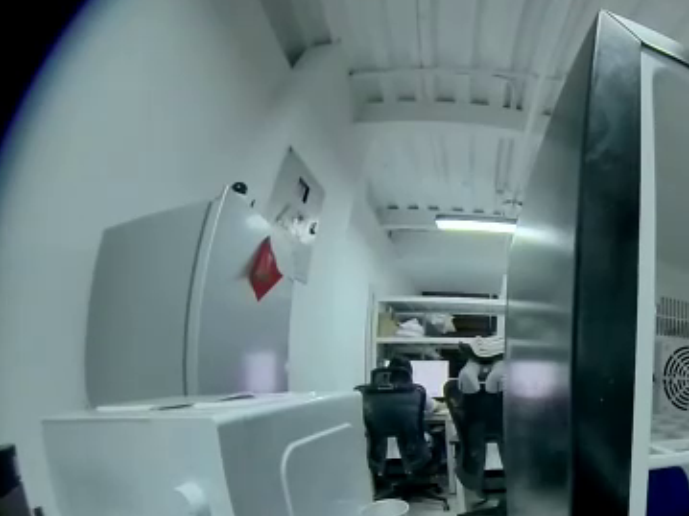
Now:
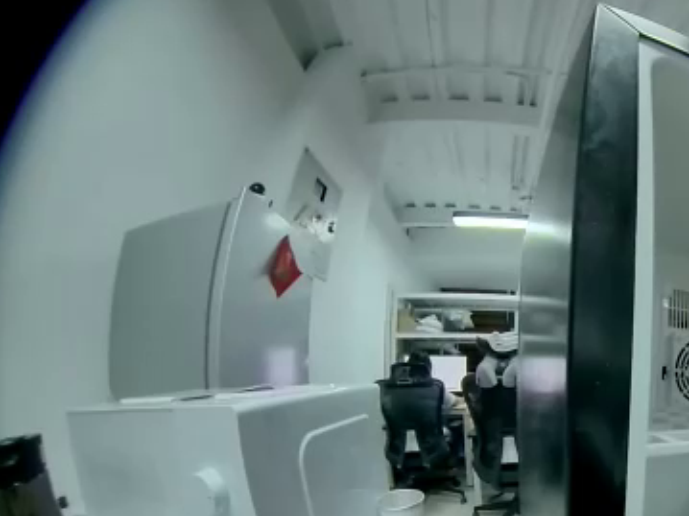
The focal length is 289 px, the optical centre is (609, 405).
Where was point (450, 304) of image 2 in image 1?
[431, 307]
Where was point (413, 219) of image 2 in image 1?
[396, 221]
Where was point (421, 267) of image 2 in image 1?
[403, 270]
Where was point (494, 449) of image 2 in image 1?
[477, 456]
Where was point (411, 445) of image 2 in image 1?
[392, 453]
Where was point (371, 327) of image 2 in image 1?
[351, 331]
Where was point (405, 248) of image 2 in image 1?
[387, 251]
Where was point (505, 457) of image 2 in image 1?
[488, 463]
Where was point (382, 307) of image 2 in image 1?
[363, 311]
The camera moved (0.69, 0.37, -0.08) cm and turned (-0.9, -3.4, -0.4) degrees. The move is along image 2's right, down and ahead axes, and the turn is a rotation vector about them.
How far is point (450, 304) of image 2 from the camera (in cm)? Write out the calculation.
Same point in image 1: (431, 307)
Lens distortion: too large to triangulate
Depth by eye ≈ 287.5 cm
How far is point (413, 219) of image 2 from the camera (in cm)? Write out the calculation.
Same point in image 1: (396, 221)
Lens distortion: too large to triangulate
Depth by eye ≈ 260.6 cm
